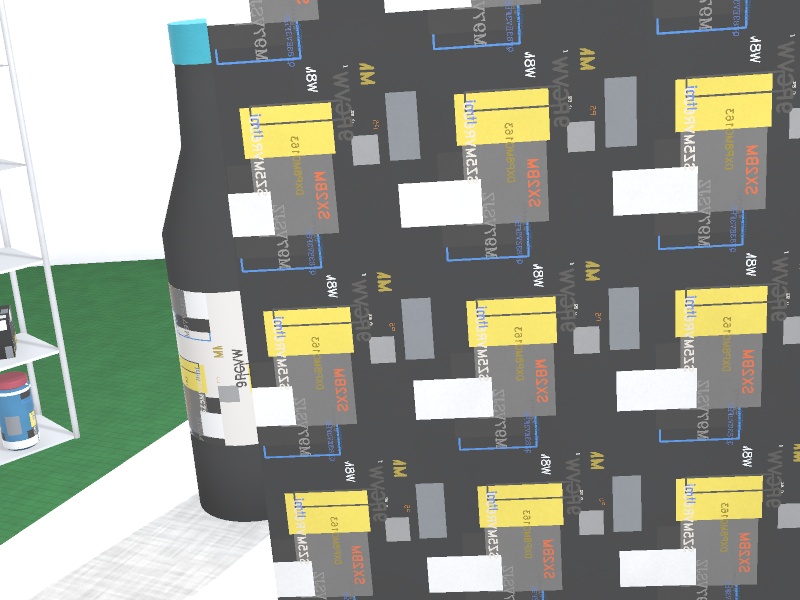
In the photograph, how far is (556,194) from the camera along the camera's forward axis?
0.345m

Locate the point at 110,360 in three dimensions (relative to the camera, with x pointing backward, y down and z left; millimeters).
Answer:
(-2873, 149, 714)

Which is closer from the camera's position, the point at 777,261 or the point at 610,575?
the point at 777,261

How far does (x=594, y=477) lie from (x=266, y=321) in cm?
11.6

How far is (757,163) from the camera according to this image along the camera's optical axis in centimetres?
33.9

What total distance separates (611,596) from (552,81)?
0.172 metres

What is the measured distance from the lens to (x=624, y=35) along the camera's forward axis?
33.0cm

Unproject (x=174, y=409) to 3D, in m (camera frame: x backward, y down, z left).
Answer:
(-2.544, 0.239, 0.493)

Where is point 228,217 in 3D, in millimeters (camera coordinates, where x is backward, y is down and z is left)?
(-513, -36, 76)

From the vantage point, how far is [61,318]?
322.8 centimetres

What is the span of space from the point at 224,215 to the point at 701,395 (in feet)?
0.779

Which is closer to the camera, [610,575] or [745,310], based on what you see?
[745,310]

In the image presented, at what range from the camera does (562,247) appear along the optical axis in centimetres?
35.0

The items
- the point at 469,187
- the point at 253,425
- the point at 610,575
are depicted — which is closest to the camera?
the point at 469,187

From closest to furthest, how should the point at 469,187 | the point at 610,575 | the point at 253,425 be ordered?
the point at 469,187
the point at 610,575
the point at 253,425

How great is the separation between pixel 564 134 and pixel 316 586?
0.172 metres

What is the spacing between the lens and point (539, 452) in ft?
1.221

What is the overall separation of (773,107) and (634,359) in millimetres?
85

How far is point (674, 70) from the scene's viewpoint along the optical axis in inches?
13.07

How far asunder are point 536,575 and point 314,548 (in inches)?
2.93

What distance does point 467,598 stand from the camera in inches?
15.38

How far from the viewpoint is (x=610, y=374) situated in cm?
36.2
